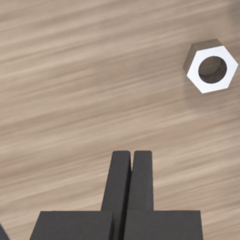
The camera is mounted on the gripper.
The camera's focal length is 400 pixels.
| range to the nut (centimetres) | 23.4 |
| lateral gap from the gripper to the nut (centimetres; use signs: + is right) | 3.8 |
